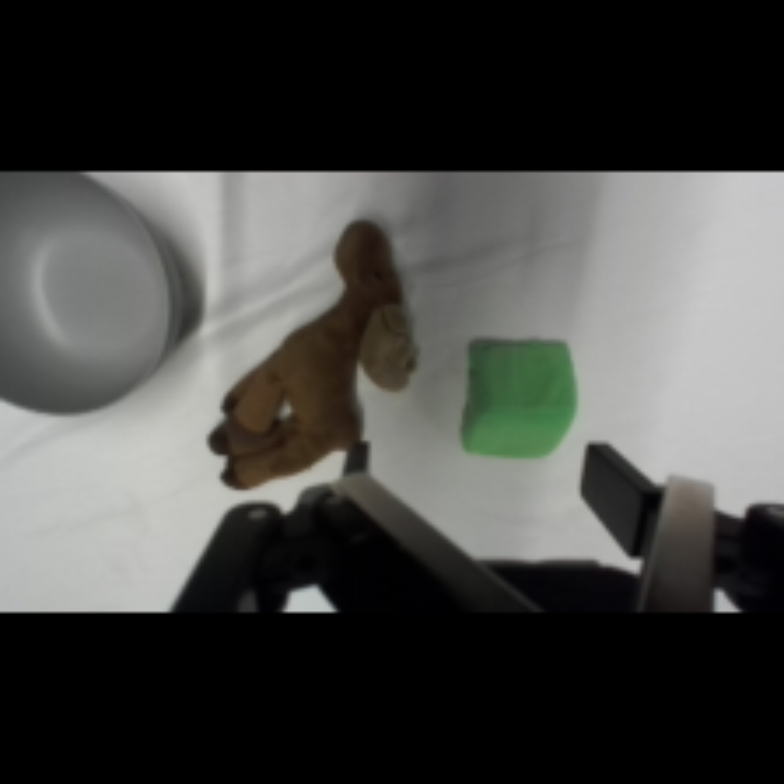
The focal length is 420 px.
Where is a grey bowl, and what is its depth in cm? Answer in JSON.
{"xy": [78, 288], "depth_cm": 34.0}
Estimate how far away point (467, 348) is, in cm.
35.0
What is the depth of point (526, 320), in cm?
34.5
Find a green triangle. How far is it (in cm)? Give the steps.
Location: (519, 397)
Endpoints: (519, 341), (519, 456)
Apparent span = 456 - 341 = 115 px
Physical span ~ 9.3 cm
Distance = focal length * physical span / apparent span = 420 * 9.3 / 115 = 34.0 cm
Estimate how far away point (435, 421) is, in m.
0.37
